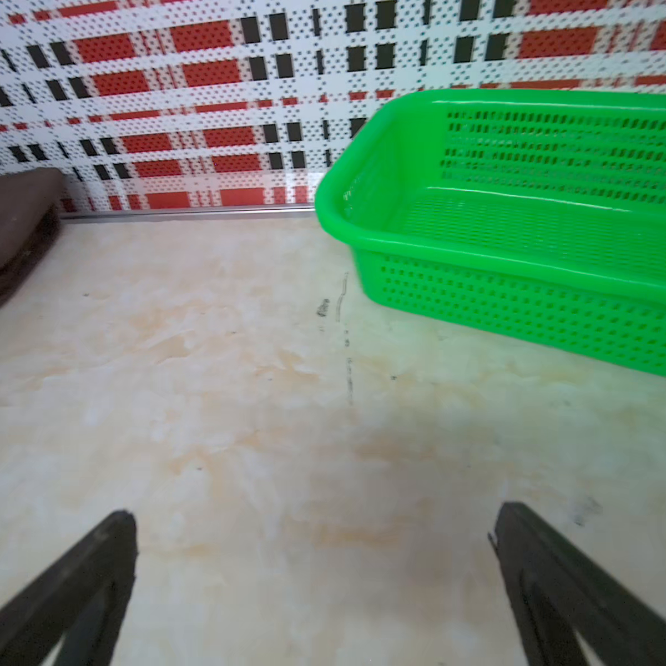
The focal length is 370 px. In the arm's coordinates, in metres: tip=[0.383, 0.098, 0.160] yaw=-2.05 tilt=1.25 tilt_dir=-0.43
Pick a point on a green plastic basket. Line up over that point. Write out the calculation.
Green plastic basket: at (585, 311)
Where the gripper would land: (347, 639)
Offset right in the image ≈ 0.168 m
Offset up in the image ≈ 0.152 m
Image right, in the arm's axes = (cos(yaw), sin(yaw)) = (cos(-2.05), sin(-2.05)) = (-0.461, -0.887)
Image up, in the arm's axes = (-sin(yaw), cos(yaw)) = (0.887, -0.461)
Move = offset right × image right + offset up × image up = 0.168 × (-0.461, -0.887) + 0.152 × (0.887, -0.461) = (0.057, -0.219) m
Goal = tip + move = (0.383, 0.098) + (0.057, -0.219) = (0.440, -0.121) m
Length of the move = √(0.057² + (-0.219)²) = 0.226 m
Already lined up (within 0.02 m)? 0.226 ≥ 0.02, so no
